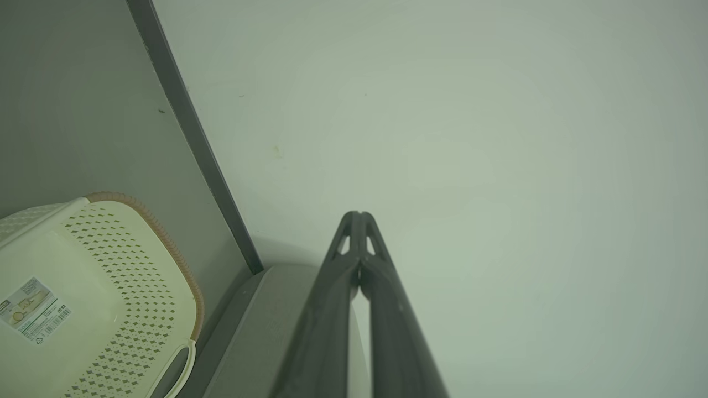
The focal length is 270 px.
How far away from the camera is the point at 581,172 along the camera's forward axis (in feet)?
1.766

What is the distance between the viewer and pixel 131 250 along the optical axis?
39.2cm

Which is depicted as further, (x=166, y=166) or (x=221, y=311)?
(x=221, y=311)

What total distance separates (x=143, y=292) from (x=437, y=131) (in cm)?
62.2

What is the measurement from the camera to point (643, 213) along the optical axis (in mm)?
562

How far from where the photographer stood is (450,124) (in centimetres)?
53.7

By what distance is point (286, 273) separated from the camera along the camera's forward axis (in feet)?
2.710

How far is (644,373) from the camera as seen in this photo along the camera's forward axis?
0.855 m

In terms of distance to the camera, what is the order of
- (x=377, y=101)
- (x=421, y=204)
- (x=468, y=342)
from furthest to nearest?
(x=468, y=342) → (x=421, y=204) → (x=377, y=101)

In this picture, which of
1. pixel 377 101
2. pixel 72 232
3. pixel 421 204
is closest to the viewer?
pixel 72 232

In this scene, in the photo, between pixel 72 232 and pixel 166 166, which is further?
pixel 166 166

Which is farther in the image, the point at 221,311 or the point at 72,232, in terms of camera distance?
the point at 221,311

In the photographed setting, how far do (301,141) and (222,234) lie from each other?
36.9cm

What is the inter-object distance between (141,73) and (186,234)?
351 mm

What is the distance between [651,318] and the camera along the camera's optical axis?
28.55 inches

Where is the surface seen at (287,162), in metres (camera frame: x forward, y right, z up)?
(0.631, -0.161, 0.117)

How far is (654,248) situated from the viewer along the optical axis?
0.604 metres

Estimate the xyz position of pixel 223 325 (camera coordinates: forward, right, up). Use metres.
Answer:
(0.692, -0.348, -0.296)

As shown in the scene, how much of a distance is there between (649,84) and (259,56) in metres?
0.713

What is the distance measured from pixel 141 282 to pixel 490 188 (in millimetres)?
694

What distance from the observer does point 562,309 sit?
0.751 metres

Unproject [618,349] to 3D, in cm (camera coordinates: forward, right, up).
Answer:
(80.7, 83.1, -43.6)

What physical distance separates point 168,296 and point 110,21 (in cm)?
50.5
